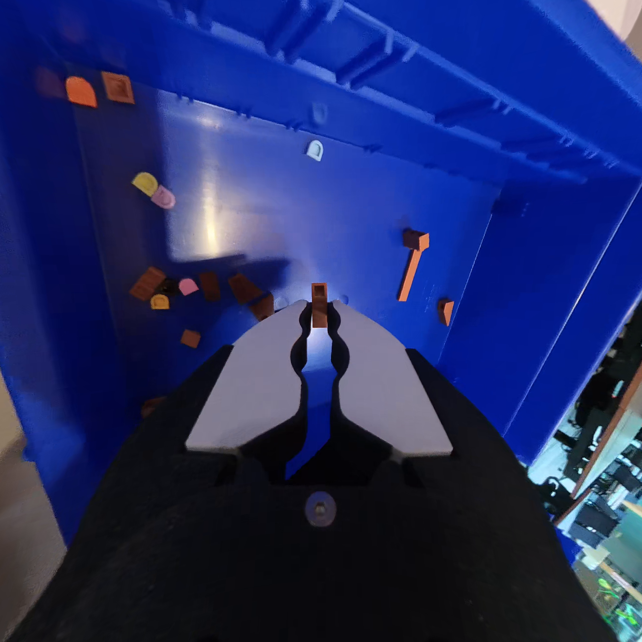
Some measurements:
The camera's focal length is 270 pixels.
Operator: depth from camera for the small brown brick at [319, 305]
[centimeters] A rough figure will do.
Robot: 13cm
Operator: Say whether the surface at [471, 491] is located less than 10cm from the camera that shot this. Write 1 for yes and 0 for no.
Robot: 1
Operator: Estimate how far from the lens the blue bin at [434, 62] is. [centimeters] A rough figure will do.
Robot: 7cm
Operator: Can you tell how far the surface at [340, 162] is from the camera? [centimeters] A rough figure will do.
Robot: 15cm
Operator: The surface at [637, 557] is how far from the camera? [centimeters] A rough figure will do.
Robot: 409cm
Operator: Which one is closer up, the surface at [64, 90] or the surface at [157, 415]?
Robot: The surface at [157, 415]
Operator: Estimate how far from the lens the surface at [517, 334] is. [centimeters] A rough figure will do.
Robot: 21cm
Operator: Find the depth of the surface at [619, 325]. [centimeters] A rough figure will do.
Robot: 17cm
